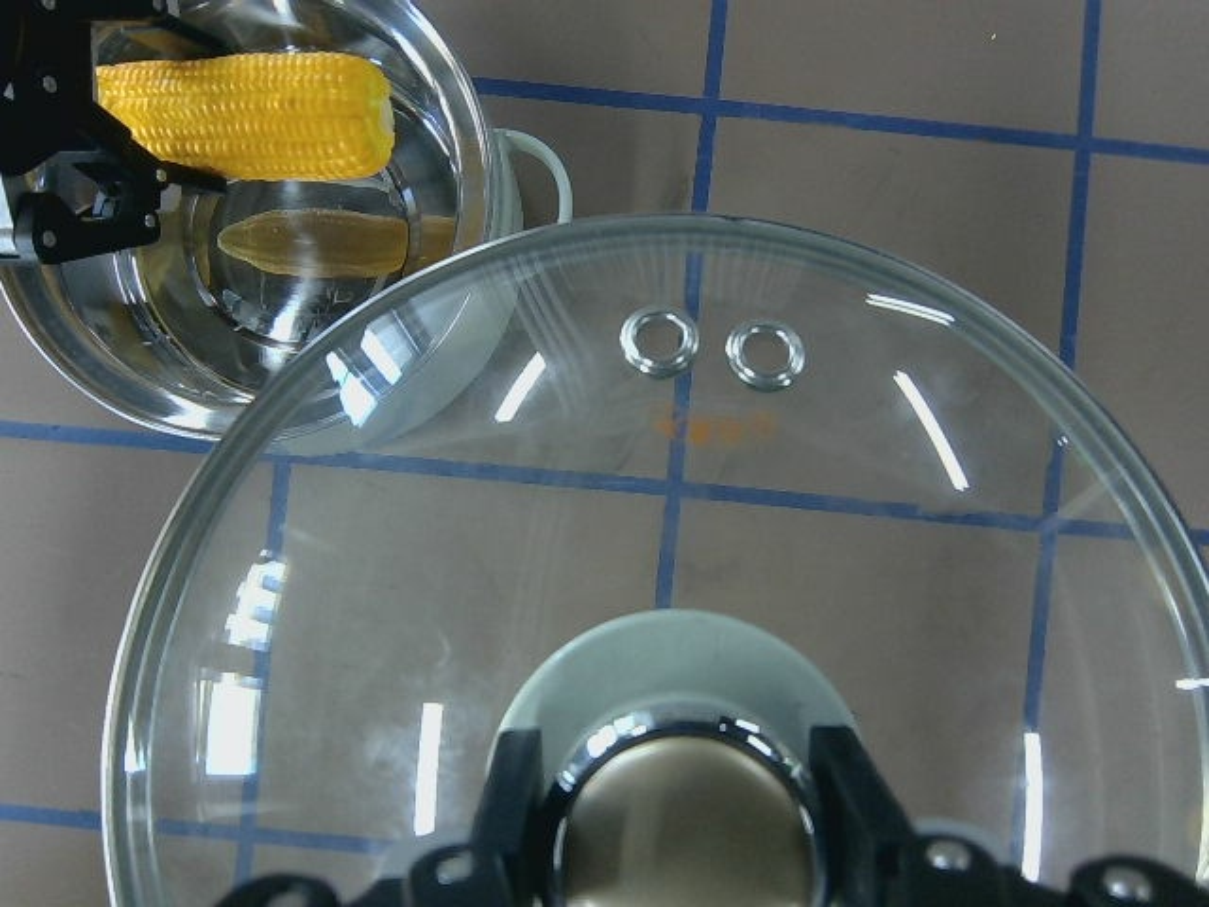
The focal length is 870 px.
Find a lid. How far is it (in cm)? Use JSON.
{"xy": [694, 477], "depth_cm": 53.0}
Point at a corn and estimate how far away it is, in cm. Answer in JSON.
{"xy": [240, 114], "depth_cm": 39.3}
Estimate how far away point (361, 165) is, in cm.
40.3
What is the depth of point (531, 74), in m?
0.537
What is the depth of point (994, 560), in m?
0.531
